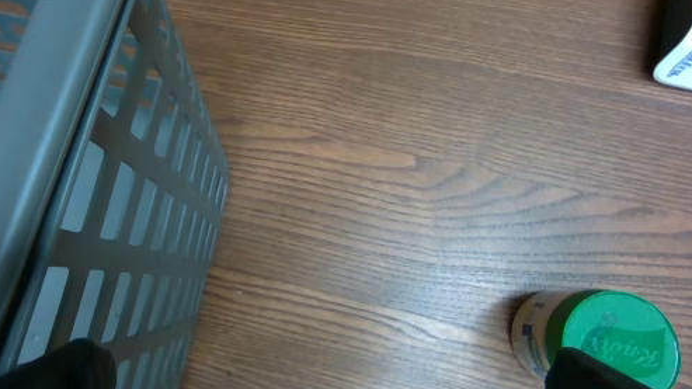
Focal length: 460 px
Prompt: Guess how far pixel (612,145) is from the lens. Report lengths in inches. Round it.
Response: 15 inches

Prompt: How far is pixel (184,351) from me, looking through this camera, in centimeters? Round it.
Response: 30 centimeters

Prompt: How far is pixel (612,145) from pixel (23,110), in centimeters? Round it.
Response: 40 centimeters

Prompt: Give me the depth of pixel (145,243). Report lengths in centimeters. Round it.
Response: 18 centimeters

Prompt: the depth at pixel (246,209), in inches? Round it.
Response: 14 inches

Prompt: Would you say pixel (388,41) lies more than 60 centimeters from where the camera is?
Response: no

